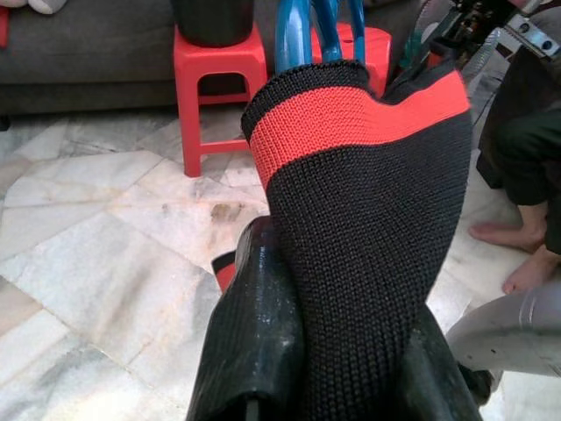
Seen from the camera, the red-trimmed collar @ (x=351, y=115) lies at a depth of 0.070 m.
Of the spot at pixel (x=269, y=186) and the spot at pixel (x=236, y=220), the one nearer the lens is the spot at pixel (x=269, y=186).
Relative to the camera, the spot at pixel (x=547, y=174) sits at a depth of 0.894 m.
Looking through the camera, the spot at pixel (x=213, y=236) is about 1.117 m away.
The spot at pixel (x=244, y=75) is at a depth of 1.079 m.
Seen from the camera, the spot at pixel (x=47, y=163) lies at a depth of 1.328 m.
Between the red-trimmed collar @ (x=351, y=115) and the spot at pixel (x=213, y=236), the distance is 1.077 m.
